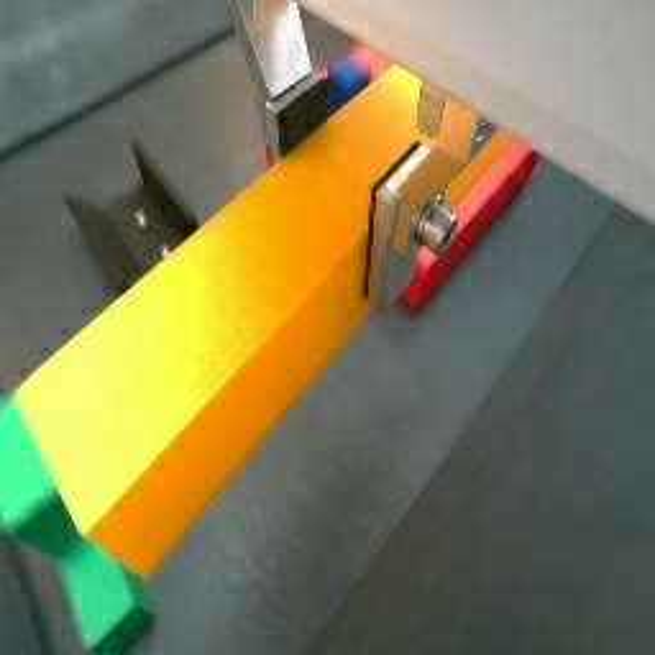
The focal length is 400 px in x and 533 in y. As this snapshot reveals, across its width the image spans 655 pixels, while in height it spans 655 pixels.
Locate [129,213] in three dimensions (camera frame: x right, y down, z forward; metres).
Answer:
(-0.212, -0.095, 0.440)

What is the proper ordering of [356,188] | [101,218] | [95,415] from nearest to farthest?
1. [95,415]
2. [356,188]
3. [101,218]

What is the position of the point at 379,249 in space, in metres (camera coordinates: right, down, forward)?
(0.019, -0.019, 0.127)

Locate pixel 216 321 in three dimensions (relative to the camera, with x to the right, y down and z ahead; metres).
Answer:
(-0.029, -0.001, 0.110)

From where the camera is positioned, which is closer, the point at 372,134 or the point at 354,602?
the point at 372,134

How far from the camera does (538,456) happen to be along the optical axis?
0.28 metres

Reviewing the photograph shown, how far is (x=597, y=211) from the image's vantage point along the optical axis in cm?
46.8

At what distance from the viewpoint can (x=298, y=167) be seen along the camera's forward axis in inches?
5.50

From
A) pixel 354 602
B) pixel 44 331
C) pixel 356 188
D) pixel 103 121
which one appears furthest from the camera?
pixel 103 121

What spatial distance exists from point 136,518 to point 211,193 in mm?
403

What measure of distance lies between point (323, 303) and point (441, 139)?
5.0 cm

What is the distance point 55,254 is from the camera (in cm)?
41.9

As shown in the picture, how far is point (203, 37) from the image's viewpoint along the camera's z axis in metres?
0.59

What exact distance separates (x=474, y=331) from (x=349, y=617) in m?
0.23

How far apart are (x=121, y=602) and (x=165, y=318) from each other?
0.671ft

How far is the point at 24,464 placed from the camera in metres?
0.23

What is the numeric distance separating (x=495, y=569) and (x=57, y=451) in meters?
0.23

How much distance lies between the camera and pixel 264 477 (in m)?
0.33

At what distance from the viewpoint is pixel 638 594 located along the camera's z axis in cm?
18.8

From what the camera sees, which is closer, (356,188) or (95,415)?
(95,415)

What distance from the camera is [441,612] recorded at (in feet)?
0.77

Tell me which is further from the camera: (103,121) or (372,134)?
(103,121)

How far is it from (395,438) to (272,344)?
0.827 feet
